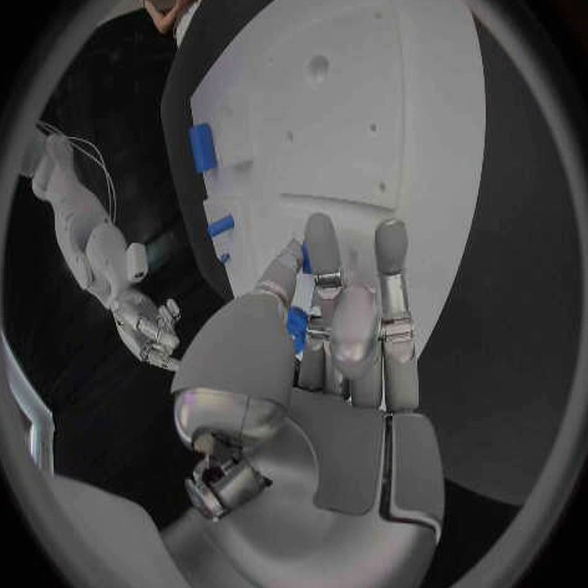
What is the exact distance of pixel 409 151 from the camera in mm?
72

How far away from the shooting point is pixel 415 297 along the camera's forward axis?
0.108 meters

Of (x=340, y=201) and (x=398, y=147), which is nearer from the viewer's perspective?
(x=398, y=147)

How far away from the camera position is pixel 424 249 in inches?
3.60

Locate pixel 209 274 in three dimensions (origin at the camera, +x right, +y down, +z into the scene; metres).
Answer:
(-0.264, -0.049, 0.495)

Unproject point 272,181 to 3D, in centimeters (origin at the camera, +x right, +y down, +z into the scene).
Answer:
(-2.2, -9.0, 15.5)

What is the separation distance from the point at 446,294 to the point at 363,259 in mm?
66

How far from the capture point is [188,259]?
1.029 metres

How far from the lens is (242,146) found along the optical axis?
14.9cm

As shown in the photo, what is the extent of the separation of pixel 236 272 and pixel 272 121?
212mm

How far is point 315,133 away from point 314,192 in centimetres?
3.7

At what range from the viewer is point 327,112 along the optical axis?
9.0 centimetres

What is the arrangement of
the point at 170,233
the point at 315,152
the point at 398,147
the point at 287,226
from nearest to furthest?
the point at 398,147
the point at 315,152
the point at 287,226
the point at 170,233

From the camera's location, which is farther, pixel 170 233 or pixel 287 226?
pixel 170 233

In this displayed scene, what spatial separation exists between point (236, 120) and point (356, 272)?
0.178 metres

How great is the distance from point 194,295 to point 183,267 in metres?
0.192

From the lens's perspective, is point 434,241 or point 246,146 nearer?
point 434,241

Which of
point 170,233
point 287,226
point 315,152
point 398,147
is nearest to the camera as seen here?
point 398,147

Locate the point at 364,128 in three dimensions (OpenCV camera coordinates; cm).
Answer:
(4.3, -8.2, 8.0)

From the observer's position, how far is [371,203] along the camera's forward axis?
0.099 metres

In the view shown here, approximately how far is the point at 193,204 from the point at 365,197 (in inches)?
16.55

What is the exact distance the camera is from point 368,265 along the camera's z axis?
12.2 centimetres

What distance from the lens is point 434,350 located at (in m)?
0.112
